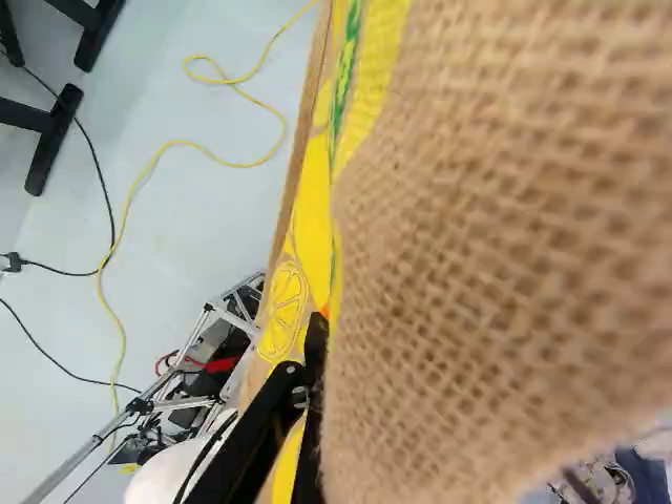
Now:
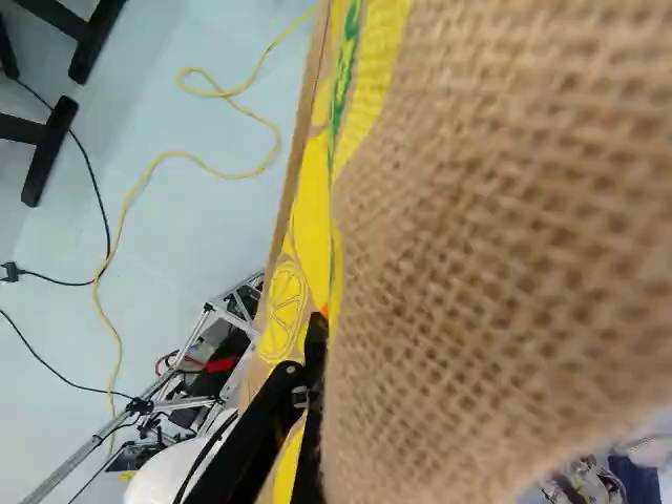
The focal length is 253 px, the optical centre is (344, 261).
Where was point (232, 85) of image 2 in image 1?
[239, 73]
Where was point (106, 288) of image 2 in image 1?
[110, 279]
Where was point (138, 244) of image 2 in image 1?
[142, 234]
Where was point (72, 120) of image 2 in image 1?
[78, 108]
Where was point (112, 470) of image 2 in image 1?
[115, 464]
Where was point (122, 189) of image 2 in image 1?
[127, 178]
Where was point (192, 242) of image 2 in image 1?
[197, 231]
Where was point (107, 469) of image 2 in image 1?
[109, 463]
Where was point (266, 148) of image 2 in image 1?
[272, 137]
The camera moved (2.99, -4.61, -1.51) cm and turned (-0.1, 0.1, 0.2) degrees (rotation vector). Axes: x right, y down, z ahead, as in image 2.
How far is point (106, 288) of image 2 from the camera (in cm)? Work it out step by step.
In image 1: (110, 279)
Lens distortion: small
Without the rotation = (110, 279) rotated by (0.1, -0.1, -0.2) degrees = (109, 279)
Parallax in y = 279 − 288 = -9 px, too small to triangulate
Depth ≈ 127.8 cm
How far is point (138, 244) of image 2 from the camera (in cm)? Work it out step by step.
In image 1: (142, 234)
Lens distortion: small
Without the rotation = (142, 234) rotated by (0.1, -0.1, -0.2) degrees = (141, 234)
Parallax in y = 234 − 244 = -10 px
Pixels from centre = 234 − 261 = -27 px
Depth = (focal length × move down − pixels from centre × move ahead) / parallax = (253 × (-4.61) − (-27) × (-1.51)) / (-10) = (-1166.33 − 40.77) / (-10) = -1207.1 / (-10) = 120.7 cm
